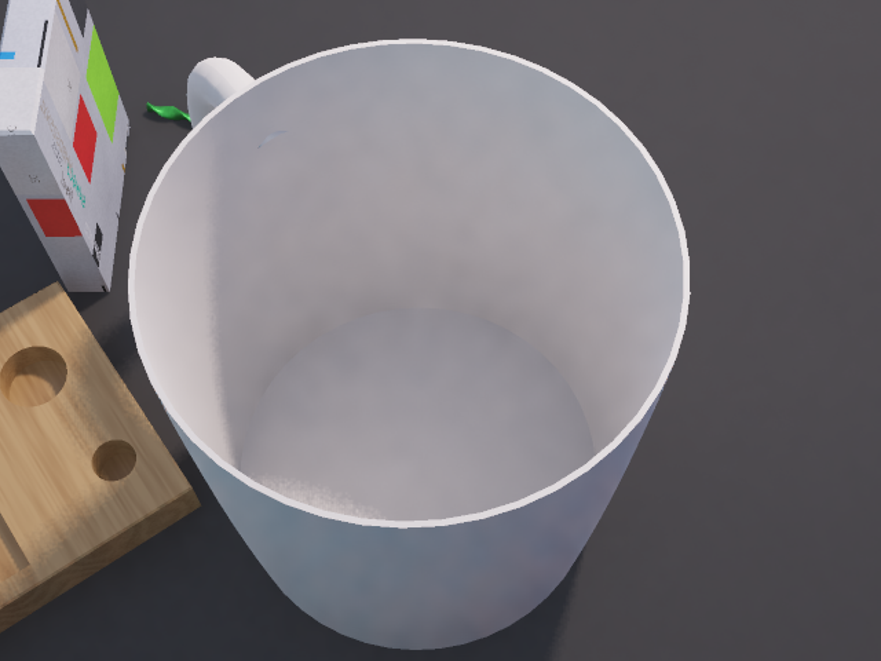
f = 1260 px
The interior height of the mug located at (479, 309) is 10.0 centimeters.
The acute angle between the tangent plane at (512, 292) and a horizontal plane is 87 deg.
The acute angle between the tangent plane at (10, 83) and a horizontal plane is 0 deg.
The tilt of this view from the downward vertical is 27 deg.
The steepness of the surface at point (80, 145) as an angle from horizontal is 90 deg.
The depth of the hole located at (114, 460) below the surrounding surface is 0.9 centimeters.
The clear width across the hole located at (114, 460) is 1.1 centimeters.
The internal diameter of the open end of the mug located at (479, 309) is 9.5 centimeters.
